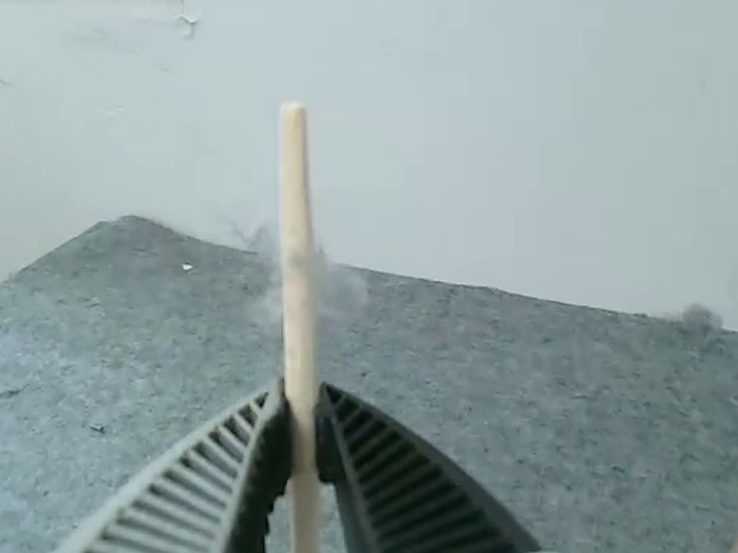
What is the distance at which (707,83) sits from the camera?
1.296ft

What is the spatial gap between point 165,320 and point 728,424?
0.360 m

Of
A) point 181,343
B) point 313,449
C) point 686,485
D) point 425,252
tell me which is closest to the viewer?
point 313,449

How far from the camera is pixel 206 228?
23.06 inches

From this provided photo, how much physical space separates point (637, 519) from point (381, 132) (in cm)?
30.5

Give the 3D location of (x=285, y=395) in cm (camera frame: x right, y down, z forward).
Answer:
(-1.7, 2.4, 12.8)

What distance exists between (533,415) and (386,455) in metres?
0.289

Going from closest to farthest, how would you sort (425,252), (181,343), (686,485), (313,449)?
(313,449) < (686,485) < (181,343) < (425,252)

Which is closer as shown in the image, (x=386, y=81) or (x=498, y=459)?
(x=498, y=459)

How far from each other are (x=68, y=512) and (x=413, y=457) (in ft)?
0.915

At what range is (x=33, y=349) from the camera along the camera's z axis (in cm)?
42.4

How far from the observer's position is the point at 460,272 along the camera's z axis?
0.521 metres

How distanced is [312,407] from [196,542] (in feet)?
0.156

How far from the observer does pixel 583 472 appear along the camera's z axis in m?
0.337

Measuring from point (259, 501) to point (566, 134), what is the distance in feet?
1.285

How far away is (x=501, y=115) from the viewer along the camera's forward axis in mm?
446

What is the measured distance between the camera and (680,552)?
0.298 m

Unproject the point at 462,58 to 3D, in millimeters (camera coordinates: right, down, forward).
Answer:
(63, -146, 435)

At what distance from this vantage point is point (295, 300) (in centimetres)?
12.8

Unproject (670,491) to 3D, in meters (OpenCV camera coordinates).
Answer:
(0.151, 0.108, 0.326)

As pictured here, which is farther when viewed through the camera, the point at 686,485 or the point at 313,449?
the point at 686,485

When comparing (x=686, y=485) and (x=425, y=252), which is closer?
(x=686, y=485)

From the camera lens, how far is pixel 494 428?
0.364m
